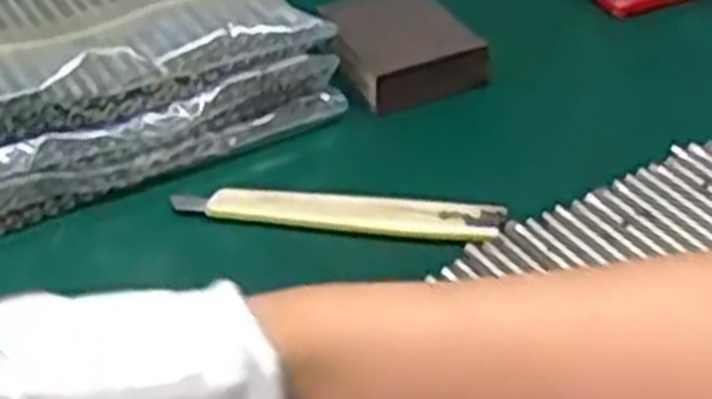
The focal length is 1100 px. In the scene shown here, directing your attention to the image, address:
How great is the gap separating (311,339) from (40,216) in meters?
0.20

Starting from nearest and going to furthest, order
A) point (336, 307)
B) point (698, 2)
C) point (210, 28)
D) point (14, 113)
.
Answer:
point (336, 307)
point (14, 113)
point (210, 28)
point (698, 2)

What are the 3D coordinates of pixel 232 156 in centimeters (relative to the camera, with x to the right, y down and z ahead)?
(-5.7, -2.0, 50.6)

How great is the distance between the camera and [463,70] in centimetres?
52.7

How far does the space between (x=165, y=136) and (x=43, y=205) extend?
0.194 ft

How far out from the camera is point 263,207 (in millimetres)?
469

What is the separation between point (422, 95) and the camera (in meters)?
0.53

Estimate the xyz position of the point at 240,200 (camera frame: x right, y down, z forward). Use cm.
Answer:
(-4.9, 0.0, 47.1)

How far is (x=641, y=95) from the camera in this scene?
0.68 meters

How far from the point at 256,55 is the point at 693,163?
199 millimetres

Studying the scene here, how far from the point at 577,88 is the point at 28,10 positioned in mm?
354

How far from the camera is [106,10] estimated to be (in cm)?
50.9

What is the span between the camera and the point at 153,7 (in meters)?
0.50

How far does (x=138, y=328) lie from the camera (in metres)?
0.31

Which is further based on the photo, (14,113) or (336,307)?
(14,113)

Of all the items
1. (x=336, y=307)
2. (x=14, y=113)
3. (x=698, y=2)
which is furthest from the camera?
(x=698, y=2)

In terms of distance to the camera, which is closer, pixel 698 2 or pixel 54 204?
pixel 54 204

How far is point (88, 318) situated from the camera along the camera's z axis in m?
0.31

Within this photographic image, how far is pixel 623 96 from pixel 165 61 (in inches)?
12.99

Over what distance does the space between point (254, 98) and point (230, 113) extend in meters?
0.01

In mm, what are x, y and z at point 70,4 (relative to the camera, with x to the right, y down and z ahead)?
(-131, -90, 511)

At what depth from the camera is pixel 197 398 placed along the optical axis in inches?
11.54
